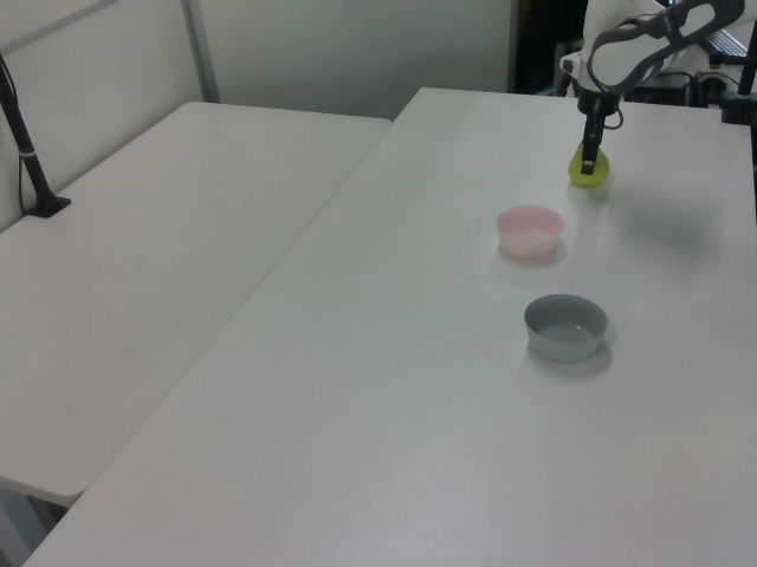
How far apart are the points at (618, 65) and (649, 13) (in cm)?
12.3
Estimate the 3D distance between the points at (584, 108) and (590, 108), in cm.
1.2
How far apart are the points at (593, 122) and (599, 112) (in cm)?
2.1
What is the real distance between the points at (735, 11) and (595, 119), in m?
0.359
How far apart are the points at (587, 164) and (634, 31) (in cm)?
33.2
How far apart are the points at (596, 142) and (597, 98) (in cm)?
7.8
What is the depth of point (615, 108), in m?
1.325
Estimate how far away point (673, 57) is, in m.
1.173
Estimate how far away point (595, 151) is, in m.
1.343
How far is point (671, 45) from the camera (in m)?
1.063
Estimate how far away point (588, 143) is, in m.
1.334
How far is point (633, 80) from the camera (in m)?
1.134
